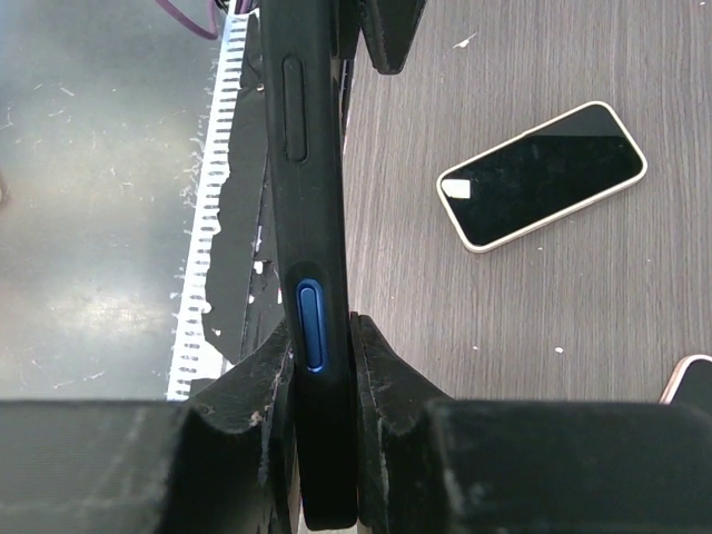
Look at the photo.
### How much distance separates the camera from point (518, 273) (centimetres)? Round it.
It's about 39 centimetres away.

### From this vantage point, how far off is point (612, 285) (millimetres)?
Point (612, 285) sits about 376 millimetres away.

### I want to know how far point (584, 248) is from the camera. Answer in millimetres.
It's about 385 millimetres away.

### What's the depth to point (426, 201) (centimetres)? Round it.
Its depth is about 42 centimetres.

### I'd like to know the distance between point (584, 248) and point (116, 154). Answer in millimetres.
454 millimetres or so.

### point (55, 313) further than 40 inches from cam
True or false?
False.

